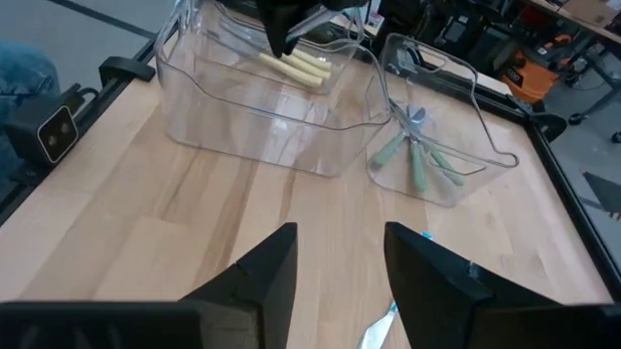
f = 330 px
The z-distance from the camera to the spot at 79,239 is 271 mm.
The distance from the spot at 612,95 to the spot at 534,325 is 3948 mm.
The actual distance between the spot at 500,204 and the spot at 338,265 is close to 315 mm.
